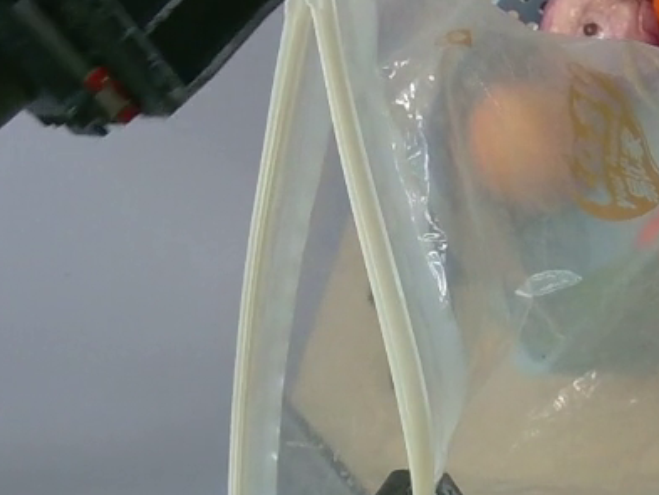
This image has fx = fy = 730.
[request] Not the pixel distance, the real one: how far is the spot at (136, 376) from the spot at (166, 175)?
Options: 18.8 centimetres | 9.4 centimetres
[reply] 18.8 centimetres
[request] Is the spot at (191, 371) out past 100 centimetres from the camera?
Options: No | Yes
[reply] No
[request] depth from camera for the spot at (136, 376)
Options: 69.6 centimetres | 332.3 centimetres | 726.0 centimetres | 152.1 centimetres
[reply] 69.6 centimetres
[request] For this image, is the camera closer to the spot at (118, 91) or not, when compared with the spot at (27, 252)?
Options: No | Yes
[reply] Yes
